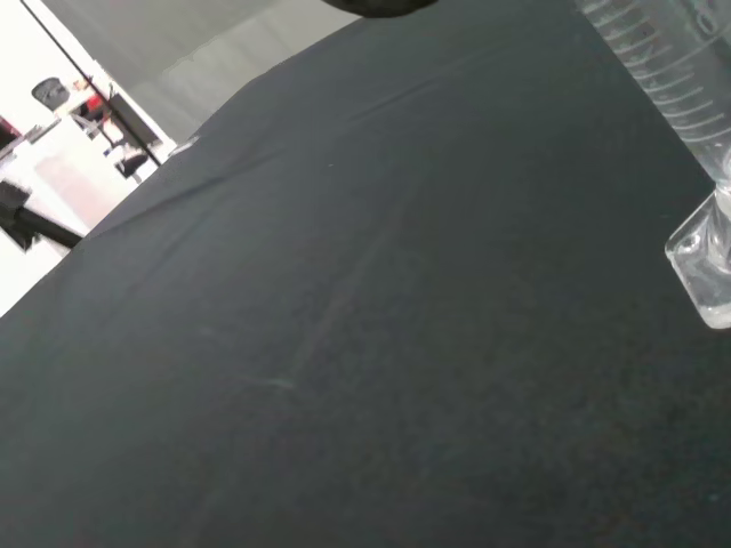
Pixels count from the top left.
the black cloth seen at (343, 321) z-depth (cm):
27.2
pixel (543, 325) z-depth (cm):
20.2
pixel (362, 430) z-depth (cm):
21.1
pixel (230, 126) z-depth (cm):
74.0
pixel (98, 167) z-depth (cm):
239.0
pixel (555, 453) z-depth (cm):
16.4
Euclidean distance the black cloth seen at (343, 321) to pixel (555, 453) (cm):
12.3
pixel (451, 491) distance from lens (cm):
17.3
